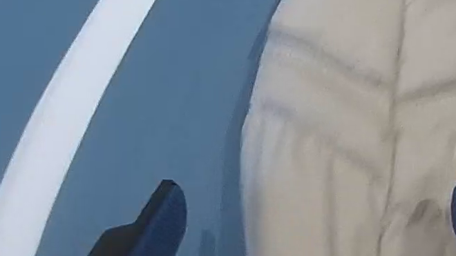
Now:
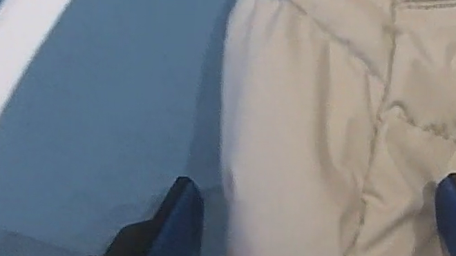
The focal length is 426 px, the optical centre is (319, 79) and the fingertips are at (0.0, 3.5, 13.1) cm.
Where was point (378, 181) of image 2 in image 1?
out of view
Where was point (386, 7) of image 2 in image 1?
[386, 108]
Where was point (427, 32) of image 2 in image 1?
[427, 126]
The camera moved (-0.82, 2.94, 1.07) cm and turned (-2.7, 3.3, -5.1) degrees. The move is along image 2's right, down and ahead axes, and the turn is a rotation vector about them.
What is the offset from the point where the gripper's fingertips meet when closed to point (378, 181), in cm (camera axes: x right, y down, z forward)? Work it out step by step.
In image 1: out of view, so can't triangulate
Depth ≈ 10.8 cm
Right of the camera = (x − centre x) × depth ÷ focal length = (378 − 319) × 10.8 ÷ 426 = 1.5 cm
Down from the camera = (y − centre y) × depth ÷ focal length = (181 − 79) × 10.8 ÷ 426 = 2.6 cm
From the fingertips = (right, down, depth) − fingertips = (1.5, 2.6, 10.8) − (0.0, 3.5, 13.1) = (1.5, -0.9, -2.3) cm
Is that point where the fingertips would close? maybe
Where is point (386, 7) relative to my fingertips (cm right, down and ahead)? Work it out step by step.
In image 1: (386, 108)
Lens distortion: small
Corrected for the turn = (386, 108) rotated by (2.7, -3.3, 5.1) degrees = (359, 92)
Parallax in y = 92 − 7 = 85 px
Pixels from centre = 92 − 79 = 13 px
Depth = (focal length × move down − pixels from centre × move ahead) ÷ parallax = (426 × 2.94 − 13 × 1.07) ÷ 85 = (1252.44 − 13.91) ÷ 85 = 1238.53 ÷ 85 = 14.6 cm
Right of the camera = (x − centre x) × depth ÷ focal length = (386 − 319) × 14.6 ÷ 426 = 2.3 cm
Down from the camera = (y − centre y) × depth ÷ focal length = (7 − 79) × 14.6 ÷ 426 = -2.5 cm
From the fingertips = (right, down, depth) − fingertips = (2.3, -2.5, 14.6) − (0.0, 3.5, 13.1) = (2.3, -6.0, 1.5) cm
Is that point where the fingertips would close? no
